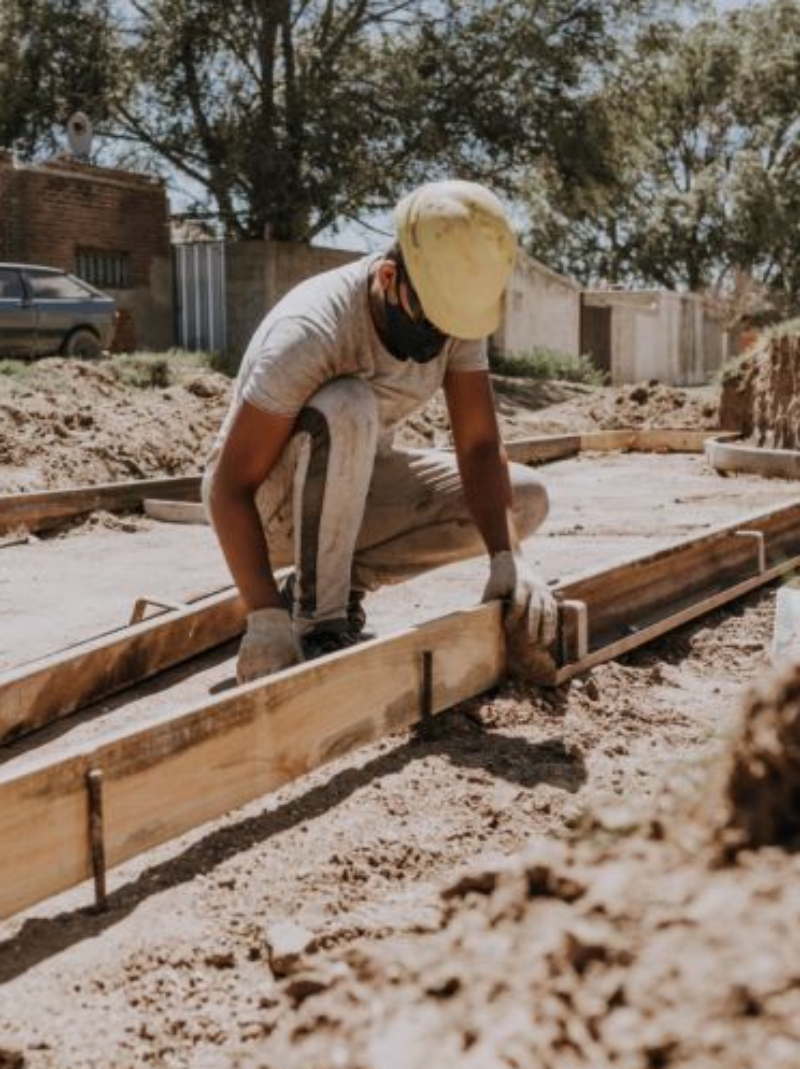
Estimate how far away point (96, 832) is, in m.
2.779
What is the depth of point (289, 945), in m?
2.469
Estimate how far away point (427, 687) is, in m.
3.814
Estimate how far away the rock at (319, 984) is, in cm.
209.8
